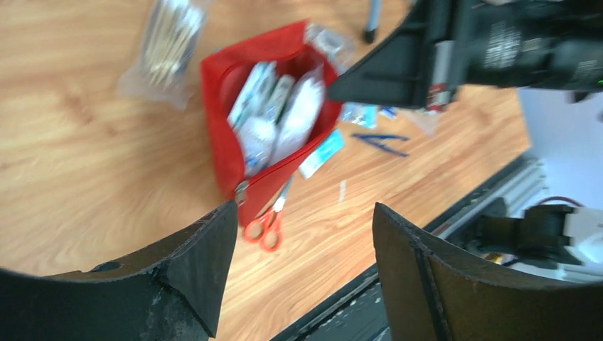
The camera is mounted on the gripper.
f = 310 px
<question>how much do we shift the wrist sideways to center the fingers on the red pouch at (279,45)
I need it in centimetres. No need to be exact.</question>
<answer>2 cm to the left</answer>
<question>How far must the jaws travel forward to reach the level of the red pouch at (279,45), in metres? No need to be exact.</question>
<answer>0.16 m</answer>
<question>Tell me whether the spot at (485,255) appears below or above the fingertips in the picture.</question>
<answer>below</answer>
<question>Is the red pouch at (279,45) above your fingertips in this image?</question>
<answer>yes</answer>
